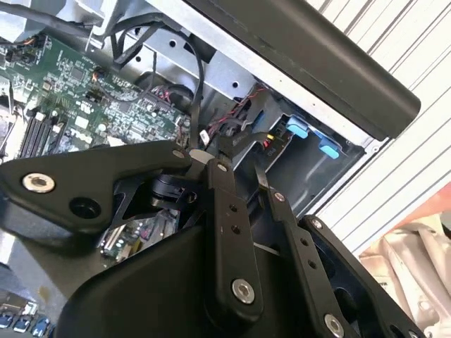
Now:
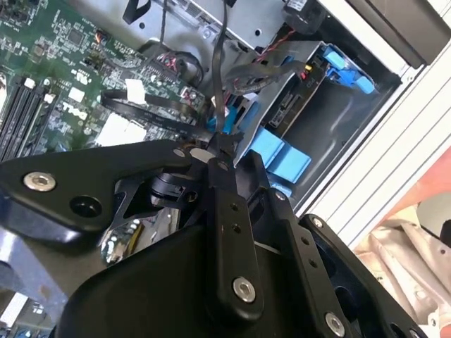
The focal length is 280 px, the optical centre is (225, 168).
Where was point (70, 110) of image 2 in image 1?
[77, 135]
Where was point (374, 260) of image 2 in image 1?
[382, 264]
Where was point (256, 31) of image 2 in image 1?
[234, 83]
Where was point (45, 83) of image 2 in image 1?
[53, 114]
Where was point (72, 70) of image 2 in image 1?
[76, 102]
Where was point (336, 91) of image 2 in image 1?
hidden
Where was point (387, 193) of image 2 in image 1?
[391, 212]
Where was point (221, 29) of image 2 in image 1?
[199, 82]
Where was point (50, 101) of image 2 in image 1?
[58, 131]
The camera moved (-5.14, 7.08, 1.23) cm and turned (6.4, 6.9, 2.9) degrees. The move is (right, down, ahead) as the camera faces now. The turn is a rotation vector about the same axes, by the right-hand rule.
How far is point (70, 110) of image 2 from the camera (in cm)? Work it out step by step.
In image 1: (77, 135)
Lens distortion: small
Without the rotation = (77, 135) rotated by (-6.4, -6.9, -2.9) degrees = (31, 174)
Parallax in y = 174 - 110 = 64 px
Pixels from centre = 174 - 168 = 6 px
Depth = (focal length · move down - pixels from centre · move ahead) / parallax = (280 · 7.08 - 6 · 1.23) / 64 = (1982.4 - 7.38) / 64 = 1975.02 / 64 = 30.9 cm
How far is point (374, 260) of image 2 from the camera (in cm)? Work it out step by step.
In image 1: (382, 264)
Lens distortion: small
Without the rotation = (382, 264) rotated by (-6.4, -6.9, -2.9) degrees = (351, 286)
Parallax in y = 286 - 260 = 26 px
Pixels from centre = 286 - 168 = 118 px
Depth = (focal length · move down - pixels from centre · move ahead) / parallax = (280 · 7.08 - 118 · 1.23) / 26 = (1982.4 - 145.14) / 26 = 1837.26 / 26 = 70.7 cm
